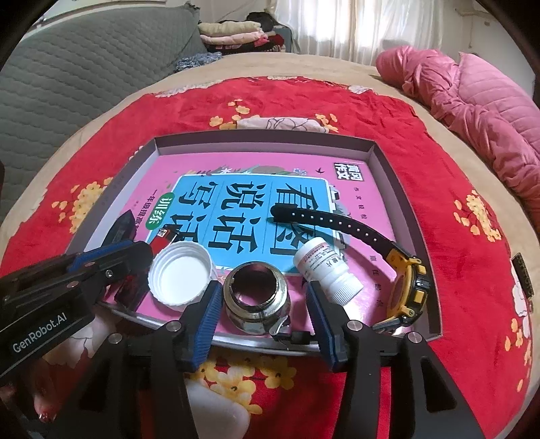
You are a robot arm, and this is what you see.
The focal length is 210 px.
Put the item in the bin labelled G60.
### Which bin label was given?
G60

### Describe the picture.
A black gripper reaches over an open container with a pink inside holding assorted small items, set on a red floral cover on a bed.

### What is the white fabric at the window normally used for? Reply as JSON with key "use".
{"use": "covering a window for privacy and shade"}

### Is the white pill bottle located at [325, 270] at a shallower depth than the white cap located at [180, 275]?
yep

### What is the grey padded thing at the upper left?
A headboard

